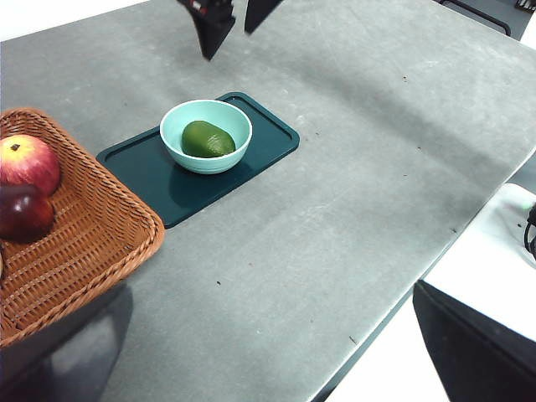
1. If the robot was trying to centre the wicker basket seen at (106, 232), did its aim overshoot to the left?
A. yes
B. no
B
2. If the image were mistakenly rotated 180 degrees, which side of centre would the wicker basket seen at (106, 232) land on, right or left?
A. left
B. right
B
